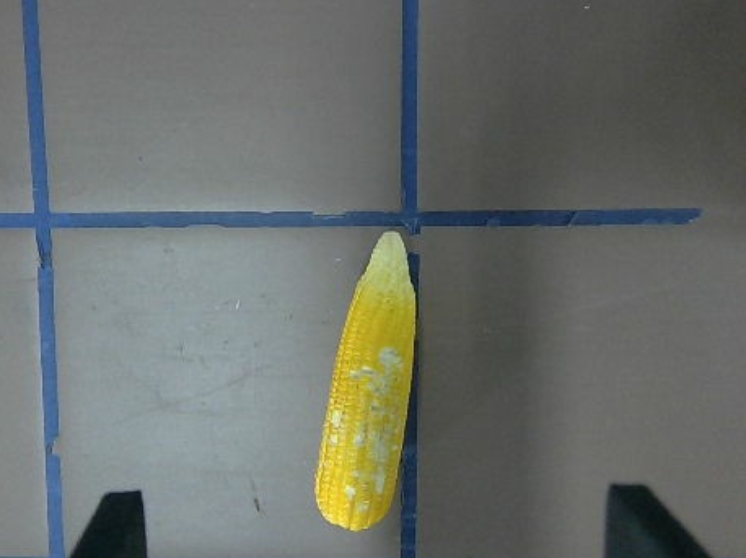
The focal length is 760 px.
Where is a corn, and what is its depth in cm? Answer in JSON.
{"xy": [355, 483], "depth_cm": 45.6}
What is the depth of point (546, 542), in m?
0.513
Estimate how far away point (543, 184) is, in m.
0.483
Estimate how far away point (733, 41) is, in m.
0.468
